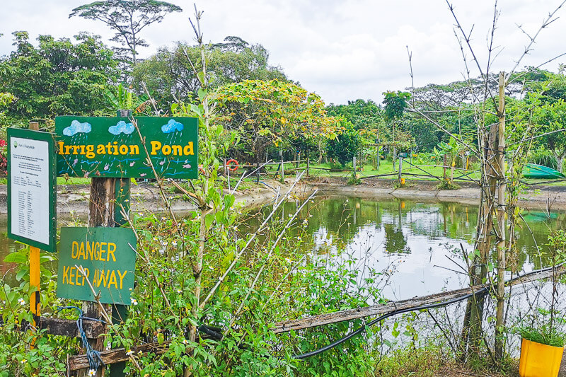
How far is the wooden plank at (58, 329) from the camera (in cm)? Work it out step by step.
Opposite edges: (20, 323), (104, 330)
True size ≈ 34.8 cm
Size in pixels = √((104 - 20)² + (330 - 323)²) = 84 px
Focal length ≈ 490 px
Distance = focal length × true size / size in pixels = 490 × 34.8 / 84 = 203.0 cm
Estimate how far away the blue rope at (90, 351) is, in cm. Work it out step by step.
Opposite edges: (61, 306), (96, 371)
True size ≈ 29.6 cm
Size in pixels = √((96 - 61)² + (371 - 306)²) = 74 px
Distance = focal length × true size / size in pixels = 490 × 29.6 / 74 = 196.0 cm
